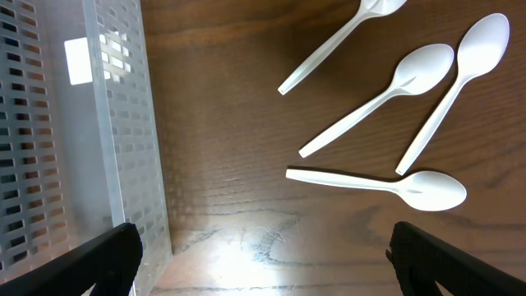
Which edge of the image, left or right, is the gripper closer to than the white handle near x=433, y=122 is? Left.
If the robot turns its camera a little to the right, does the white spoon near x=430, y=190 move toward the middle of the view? Yes.
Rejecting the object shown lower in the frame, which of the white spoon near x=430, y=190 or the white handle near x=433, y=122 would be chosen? The white handle.
